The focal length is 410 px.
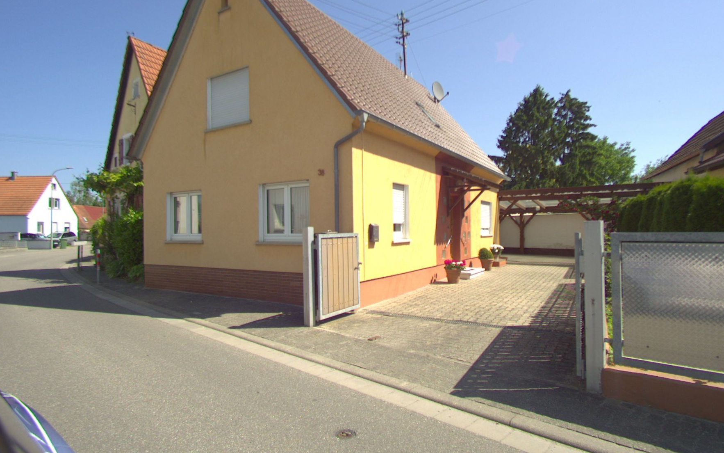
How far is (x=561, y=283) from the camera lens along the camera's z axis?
436 inches

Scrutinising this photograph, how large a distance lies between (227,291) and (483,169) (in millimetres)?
8966

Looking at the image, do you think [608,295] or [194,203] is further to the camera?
[194,203]

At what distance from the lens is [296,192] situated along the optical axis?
29.2 ft

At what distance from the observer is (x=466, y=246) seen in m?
13.3

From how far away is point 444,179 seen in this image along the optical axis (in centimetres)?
1161

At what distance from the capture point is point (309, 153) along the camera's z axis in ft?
26.8

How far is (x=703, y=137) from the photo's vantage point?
1502cm

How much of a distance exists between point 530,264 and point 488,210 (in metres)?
3.11

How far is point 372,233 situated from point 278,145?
2733mm

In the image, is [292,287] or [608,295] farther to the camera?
[292,287]

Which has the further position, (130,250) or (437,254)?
(130,250)

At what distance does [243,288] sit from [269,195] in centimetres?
211

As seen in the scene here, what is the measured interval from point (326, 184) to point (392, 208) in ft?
5.40

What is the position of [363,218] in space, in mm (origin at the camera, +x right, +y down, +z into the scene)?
(38, -145, 7862)

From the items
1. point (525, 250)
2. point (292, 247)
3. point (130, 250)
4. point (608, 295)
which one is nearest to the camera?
point (608, 295)

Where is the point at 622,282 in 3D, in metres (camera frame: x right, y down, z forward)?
(2.30, 0.48, 3.60)

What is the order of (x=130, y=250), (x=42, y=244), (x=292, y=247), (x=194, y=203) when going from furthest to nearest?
(x=42, y=244)
(x=130, y=250)
(x=194, y=203)
(x=292, y=247)

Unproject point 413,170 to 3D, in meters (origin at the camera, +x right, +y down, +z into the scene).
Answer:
(1.24, -1.33, 9.87)

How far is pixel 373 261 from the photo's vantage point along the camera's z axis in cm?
811

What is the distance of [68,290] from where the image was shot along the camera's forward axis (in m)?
12.1

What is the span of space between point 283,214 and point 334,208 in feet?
5.77

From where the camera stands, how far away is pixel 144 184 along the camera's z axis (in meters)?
12.6
